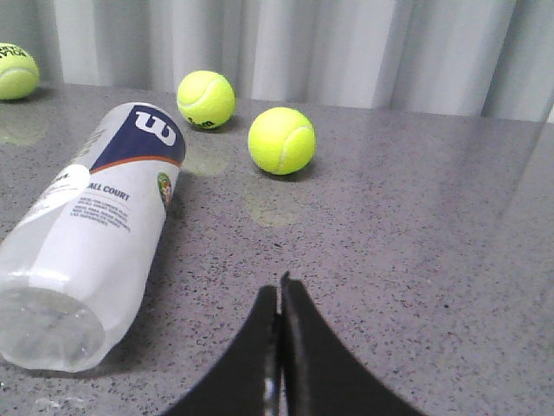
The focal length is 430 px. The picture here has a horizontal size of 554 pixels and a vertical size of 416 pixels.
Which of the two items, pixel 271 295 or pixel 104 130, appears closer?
pixel 271 295

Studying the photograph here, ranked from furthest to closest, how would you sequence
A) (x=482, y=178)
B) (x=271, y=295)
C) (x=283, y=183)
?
(x=482, y=178), (x=283, y=183), (x=271, y=295)

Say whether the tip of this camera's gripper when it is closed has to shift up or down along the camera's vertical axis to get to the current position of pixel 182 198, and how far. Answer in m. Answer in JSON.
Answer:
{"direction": "up", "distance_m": 0.031}

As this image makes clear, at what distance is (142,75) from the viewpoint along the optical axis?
0.642m

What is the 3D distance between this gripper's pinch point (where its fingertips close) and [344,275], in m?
0.205

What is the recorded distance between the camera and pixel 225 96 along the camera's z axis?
19.85 inches

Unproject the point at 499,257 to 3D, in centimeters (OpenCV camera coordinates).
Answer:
(18.7, 5.0, 35.7)

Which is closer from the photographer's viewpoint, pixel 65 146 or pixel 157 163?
pixel 157 163

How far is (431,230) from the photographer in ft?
1.246

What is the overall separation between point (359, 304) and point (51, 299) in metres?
0.187

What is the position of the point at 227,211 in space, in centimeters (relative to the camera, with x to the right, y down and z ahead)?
(-4.1, 1.2, 37.0)

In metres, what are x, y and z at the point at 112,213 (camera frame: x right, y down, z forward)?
(-0.089, 0.009, 0.236)

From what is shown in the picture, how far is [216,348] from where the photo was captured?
24.7 centimetres

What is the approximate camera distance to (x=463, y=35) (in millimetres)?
626

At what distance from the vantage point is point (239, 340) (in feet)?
0.276

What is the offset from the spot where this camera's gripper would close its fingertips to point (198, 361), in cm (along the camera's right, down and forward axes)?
(-4.5, 5.9, 12.2)

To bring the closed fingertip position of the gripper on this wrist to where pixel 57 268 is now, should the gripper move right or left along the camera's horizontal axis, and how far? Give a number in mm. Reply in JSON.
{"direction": "left", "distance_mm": 102}

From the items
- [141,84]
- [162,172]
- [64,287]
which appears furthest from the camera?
[141,84]

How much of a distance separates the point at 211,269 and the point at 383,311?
0.400ft

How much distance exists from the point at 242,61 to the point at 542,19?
442mm

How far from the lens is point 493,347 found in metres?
0.270

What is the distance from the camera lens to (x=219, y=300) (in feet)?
0.914

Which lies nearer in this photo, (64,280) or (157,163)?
(64,280)

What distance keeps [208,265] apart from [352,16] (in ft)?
1.497

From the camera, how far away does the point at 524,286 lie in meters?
0.328

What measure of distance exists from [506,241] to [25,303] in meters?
0.368

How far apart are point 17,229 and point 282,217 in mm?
206
